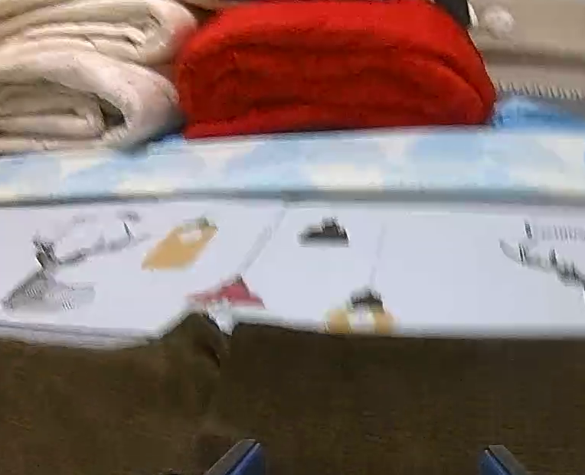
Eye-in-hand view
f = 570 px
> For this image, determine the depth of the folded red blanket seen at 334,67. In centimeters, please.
95.8
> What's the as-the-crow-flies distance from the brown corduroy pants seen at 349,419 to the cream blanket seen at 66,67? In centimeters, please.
99.2
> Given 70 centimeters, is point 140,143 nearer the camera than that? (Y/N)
N.
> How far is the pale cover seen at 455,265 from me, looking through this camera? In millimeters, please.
570
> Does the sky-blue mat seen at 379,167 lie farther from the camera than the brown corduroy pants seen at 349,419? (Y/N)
Y.
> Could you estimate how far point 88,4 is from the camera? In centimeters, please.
107.6
